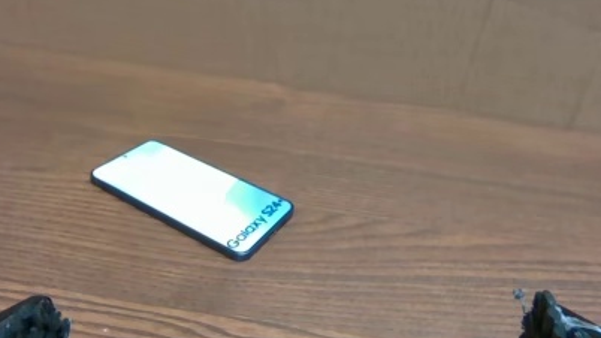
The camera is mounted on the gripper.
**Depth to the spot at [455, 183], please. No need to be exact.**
Roughly 47 cm.

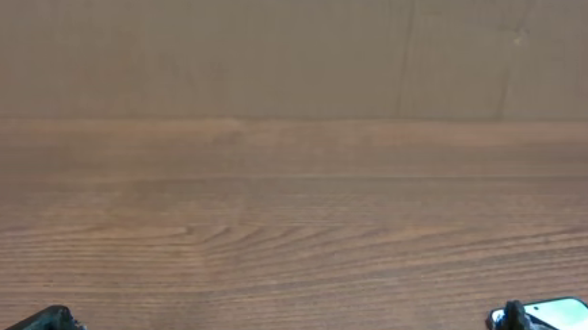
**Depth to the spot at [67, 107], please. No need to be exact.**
Roughly 62 cm.

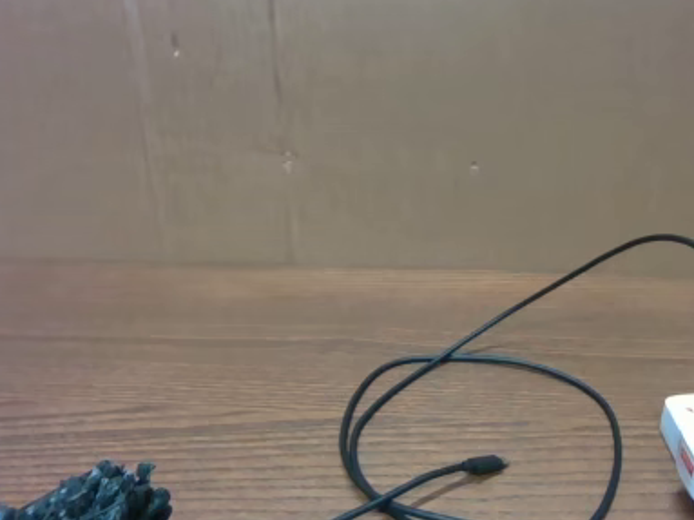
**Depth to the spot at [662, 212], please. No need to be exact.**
Roughly 56 cm.

